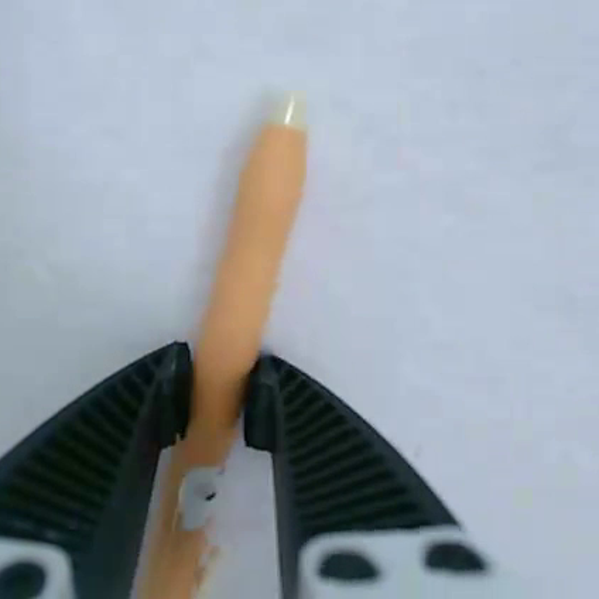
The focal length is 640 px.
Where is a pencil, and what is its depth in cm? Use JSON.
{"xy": [270, 182], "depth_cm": 12.8}
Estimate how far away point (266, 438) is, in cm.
11.9
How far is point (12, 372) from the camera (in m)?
0.148
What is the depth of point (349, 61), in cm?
12.7
